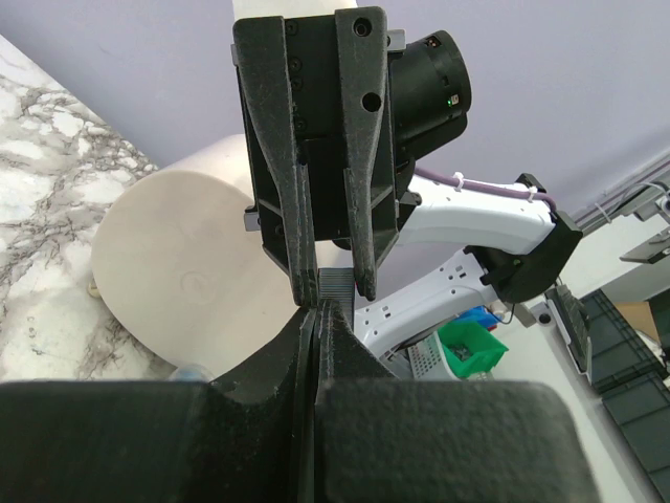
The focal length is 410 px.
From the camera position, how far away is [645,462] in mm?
1857

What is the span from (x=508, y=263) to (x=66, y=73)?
72.5cm

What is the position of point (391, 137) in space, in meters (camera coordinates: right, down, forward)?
(0.024, -0.055, 0.189)

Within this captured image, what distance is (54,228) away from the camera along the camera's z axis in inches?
19.06

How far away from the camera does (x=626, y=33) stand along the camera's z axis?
59.3cm

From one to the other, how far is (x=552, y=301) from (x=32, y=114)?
856 millimetres

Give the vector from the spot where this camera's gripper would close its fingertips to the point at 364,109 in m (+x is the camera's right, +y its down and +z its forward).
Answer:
(0.017, -0.076, 0.012)

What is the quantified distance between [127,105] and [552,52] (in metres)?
0.69

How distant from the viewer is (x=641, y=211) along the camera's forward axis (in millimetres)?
704

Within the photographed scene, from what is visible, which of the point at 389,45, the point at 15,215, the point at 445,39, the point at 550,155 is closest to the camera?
the point at 389,45

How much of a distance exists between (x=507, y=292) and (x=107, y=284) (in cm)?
44.0

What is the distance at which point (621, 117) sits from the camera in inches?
25.86

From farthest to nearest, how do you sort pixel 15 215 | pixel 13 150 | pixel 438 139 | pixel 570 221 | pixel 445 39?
pixel 13 150, pixel 15 215, pixel 570 221, pixel 438 139, pixel 445 39

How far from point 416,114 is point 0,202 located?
468 millimetres

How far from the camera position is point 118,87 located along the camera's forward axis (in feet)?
2.21

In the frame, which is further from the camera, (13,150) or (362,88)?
(13,150)

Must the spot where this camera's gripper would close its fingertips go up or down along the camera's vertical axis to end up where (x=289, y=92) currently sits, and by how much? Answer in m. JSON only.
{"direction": "up", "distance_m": 0.085}

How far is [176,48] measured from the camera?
64.1cm

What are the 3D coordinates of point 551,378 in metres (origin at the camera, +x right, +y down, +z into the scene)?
(1.209, 0.692, 2.318)

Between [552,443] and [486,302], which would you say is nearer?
[552,443]

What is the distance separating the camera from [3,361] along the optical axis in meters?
0.37

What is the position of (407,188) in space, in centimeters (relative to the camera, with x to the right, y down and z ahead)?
(5.7, -5.7, 33.9)

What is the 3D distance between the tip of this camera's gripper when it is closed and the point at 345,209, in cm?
6.7

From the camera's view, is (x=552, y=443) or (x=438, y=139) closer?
(x=552, y=443)

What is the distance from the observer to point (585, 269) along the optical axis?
2.34 metres

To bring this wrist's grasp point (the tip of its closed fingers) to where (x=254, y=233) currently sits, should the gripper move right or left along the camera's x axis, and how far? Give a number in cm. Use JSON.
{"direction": "left", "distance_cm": 6.9}

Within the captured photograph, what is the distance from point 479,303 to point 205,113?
533 millimetres
